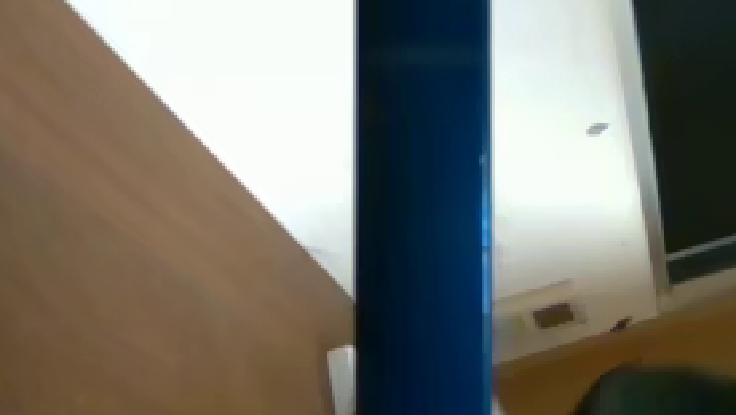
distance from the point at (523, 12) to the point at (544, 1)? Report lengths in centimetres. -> approx 1.9 cm
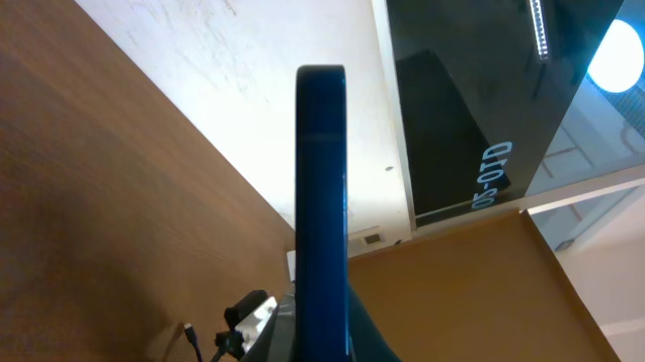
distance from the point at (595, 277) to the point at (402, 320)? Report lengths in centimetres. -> approx 168.5 cm
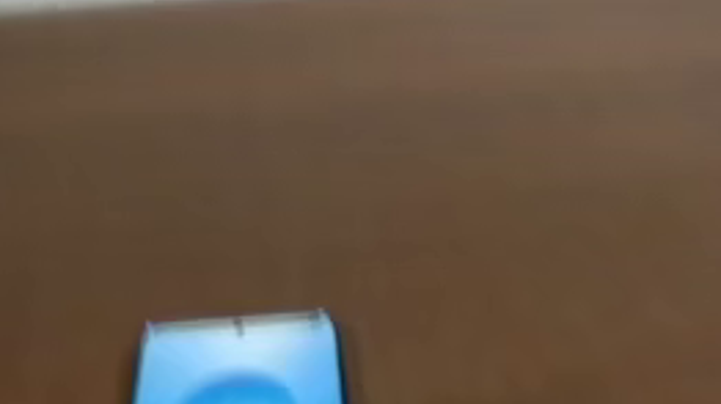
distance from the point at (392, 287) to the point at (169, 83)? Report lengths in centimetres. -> approx 21.1 cm
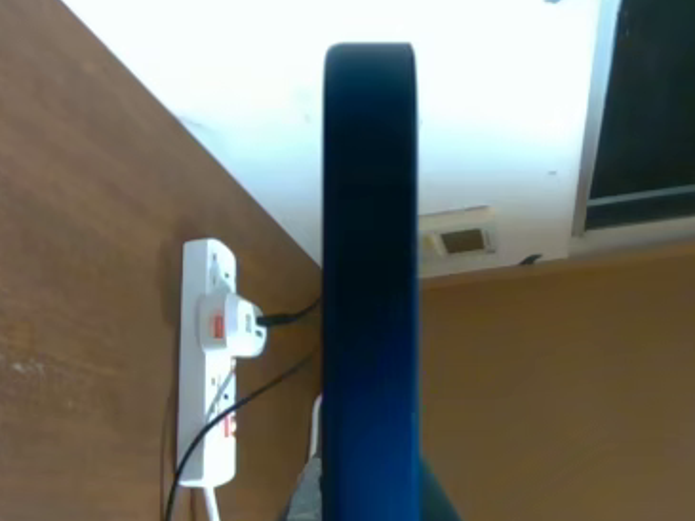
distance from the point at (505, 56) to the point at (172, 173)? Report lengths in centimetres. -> approx 29.8 cm
